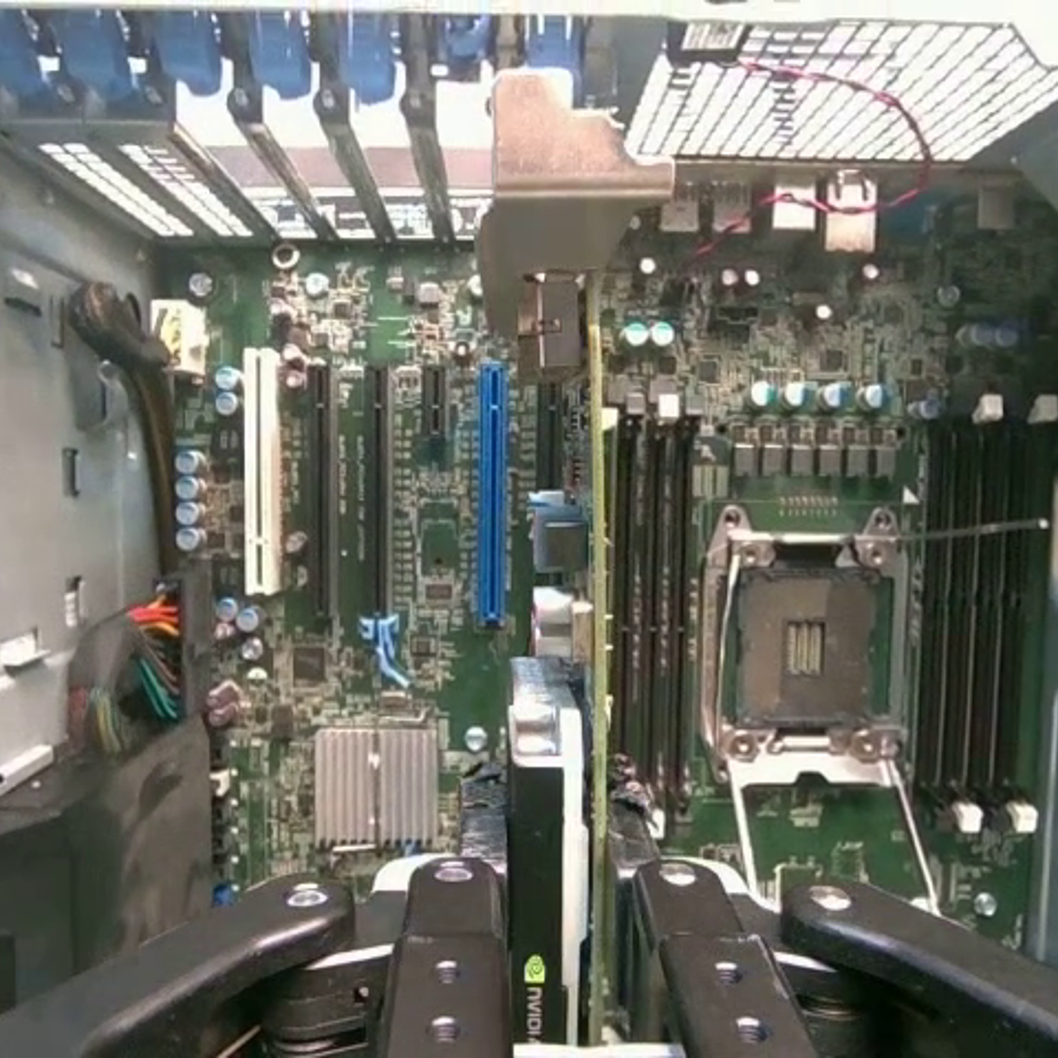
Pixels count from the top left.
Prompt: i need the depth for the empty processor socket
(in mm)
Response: 321 millimeters.

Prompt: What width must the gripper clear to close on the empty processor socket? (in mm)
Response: 49 millimeters.

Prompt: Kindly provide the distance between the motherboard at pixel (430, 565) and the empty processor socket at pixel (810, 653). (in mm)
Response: 144 millimeters.

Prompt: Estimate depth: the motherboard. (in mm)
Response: 318 millimeters.

